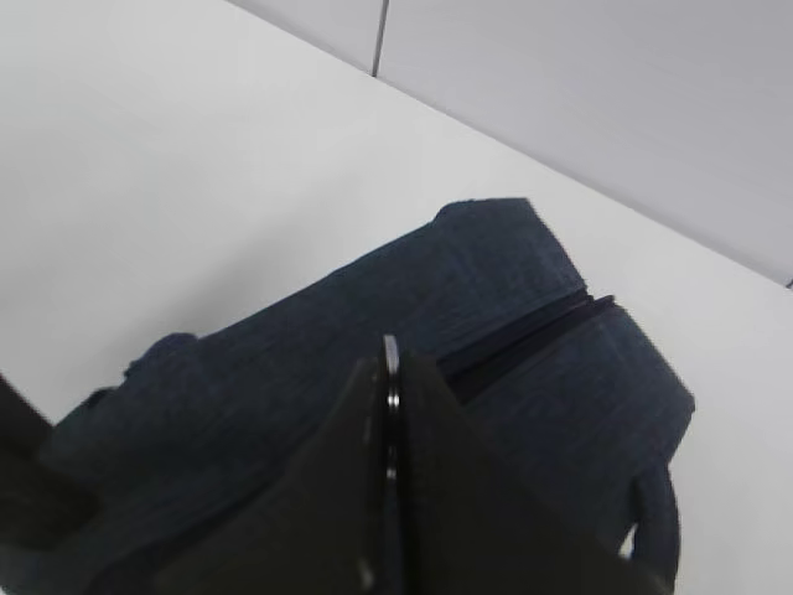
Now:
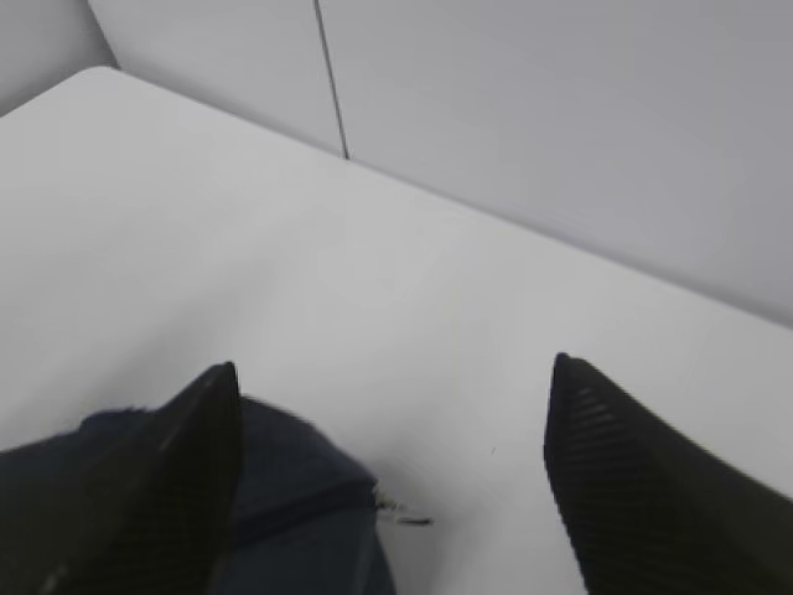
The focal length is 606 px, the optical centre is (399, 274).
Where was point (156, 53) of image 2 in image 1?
out of view
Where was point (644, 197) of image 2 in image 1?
[667, 135]
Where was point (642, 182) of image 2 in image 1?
[669, 121]
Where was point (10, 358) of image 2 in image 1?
[14, 227]
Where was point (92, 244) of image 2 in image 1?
[89, 117]
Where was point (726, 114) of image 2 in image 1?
[766, 65]
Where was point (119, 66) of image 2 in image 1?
out of view
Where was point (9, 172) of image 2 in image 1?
out of view
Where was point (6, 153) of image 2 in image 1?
out of view
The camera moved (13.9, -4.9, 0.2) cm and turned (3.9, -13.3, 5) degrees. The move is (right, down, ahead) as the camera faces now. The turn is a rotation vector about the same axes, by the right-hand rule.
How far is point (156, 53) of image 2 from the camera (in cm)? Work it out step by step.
In image 1: out of view, so can't triangulate
Depth ≈ 69.1 cm
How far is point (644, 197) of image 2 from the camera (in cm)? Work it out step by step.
In image 1: (667, 135)
Lens distortion: small
Without the rotation = (667, 135) rotated by (-3.9, 13.3, -5) degrees = (838, 129)
Parallax in x = 838 - 644 = 194 px
Pixels from centre = 838 - 399 = 439 px
Depth = (focal length × move right - pixels from centre × move ahead) / parallax = (606 × 13.9 - 439 × 0.2) / 194 = (8423.4 - 87.8) / 194 = 8335.6 / 194 = 43.0 cm
